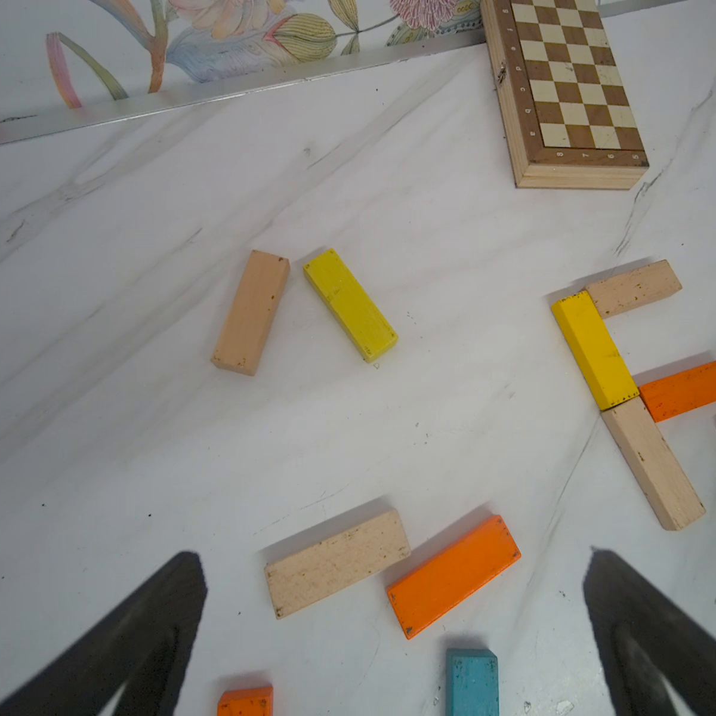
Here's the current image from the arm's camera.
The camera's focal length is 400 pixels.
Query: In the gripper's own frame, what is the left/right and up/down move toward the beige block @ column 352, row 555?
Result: 1.1 inches to the left; 5.4 inches down
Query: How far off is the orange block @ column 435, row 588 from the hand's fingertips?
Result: 7.3 inches
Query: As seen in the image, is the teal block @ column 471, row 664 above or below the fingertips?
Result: below
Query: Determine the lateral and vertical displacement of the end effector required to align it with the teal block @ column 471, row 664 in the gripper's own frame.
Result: 1.8 inches to the right; 7.2 inches down
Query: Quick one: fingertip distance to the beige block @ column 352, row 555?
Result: 7.0 inches
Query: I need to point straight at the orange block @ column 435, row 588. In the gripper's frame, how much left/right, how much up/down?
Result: 1.0 inches to the right; 6.1 inches down
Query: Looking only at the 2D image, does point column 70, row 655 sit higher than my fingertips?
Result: no
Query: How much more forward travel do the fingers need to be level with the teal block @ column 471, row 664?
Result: 2.9 inches
